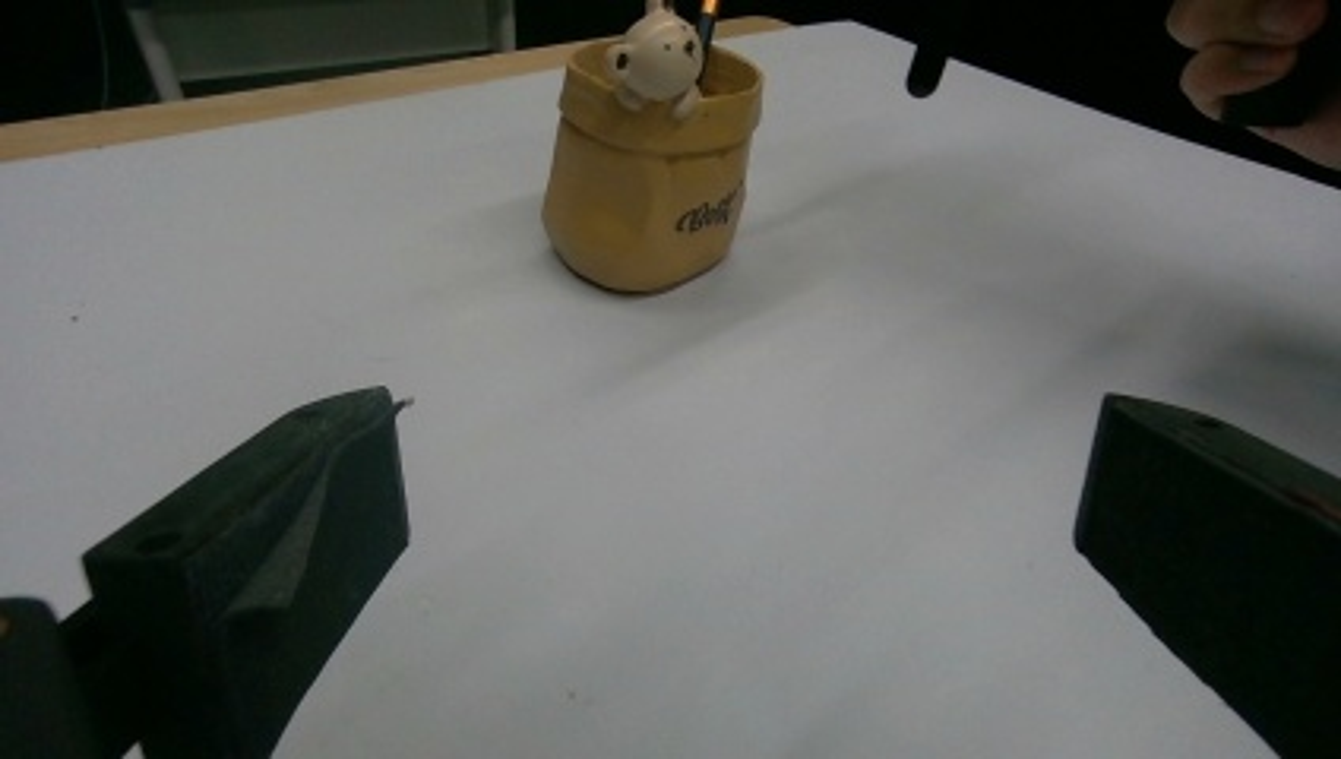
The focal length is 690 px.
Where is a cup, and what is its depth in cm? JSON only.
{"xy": [643, 194], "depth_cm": 24.8}
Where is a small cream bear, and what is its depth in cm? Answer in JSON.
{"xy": [653, 61], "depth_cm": 21.2}
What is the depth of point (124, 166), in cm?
31.0
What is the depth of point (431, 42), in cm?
166.2
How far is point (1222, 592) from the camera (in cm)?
7.2
